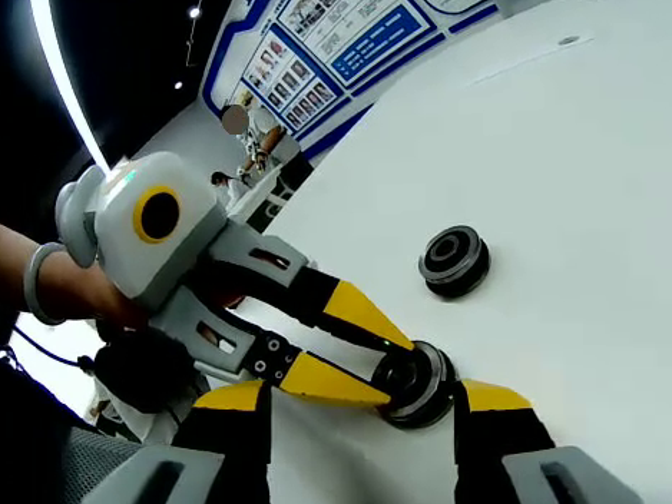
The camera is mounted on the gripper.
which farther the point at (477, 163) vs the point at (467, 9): point at (467, 9)
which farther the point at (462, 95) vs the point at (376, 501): point at (462, 95)
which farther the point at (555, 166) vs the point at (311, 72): point at (311, 72)
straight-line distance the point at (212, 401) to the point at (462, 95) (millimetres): 493
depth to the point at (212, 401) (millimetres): 88
